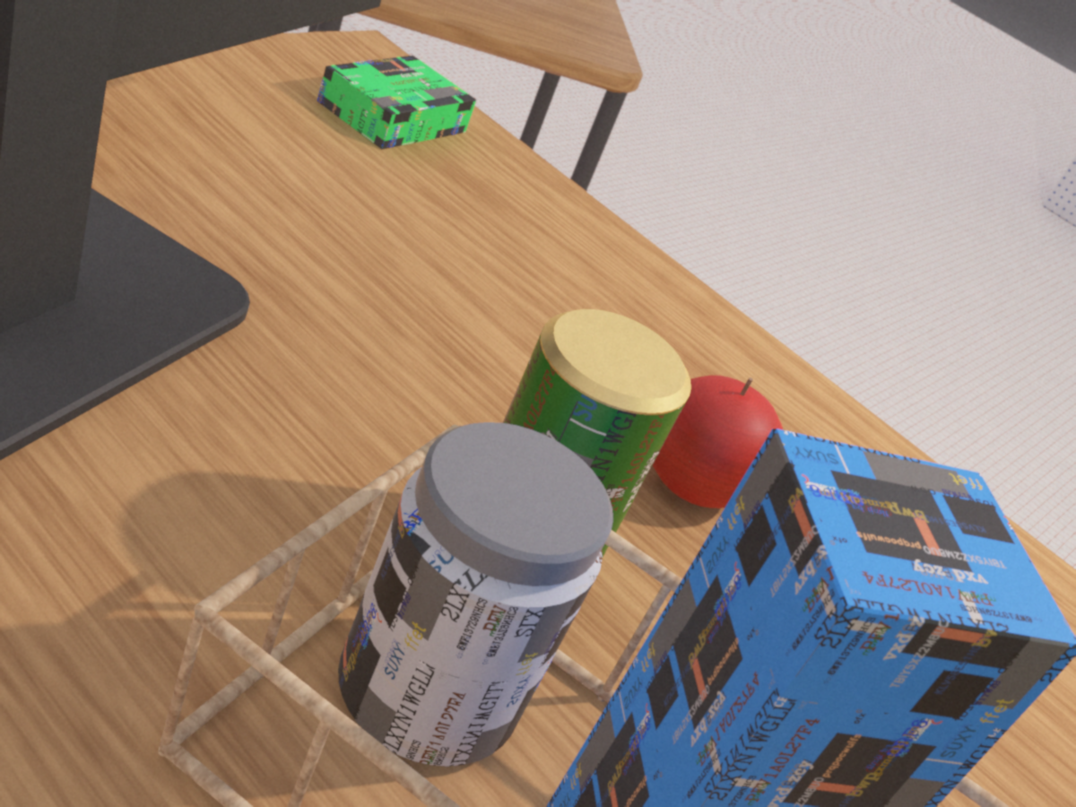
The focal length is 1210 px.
* **the box located at <395, 100> z-depth (millimetres):** 830
* **the jar located at <472, 592> z-depth (millimetres):** 395
* **the spot at pixel <941, 454> z-depth (millimetres):** 2027
* **the spot at pixel <851, 719> z-depth (millimetres):** 316
* **the spot at pixel <940, 743> z-depth (millimetres):** 328
* **the spot at pixel <97, 179> z-depth (millimetres):** 682
* **the spot at pixel <203, 50> distance from viewpoint (millimetres):** 608
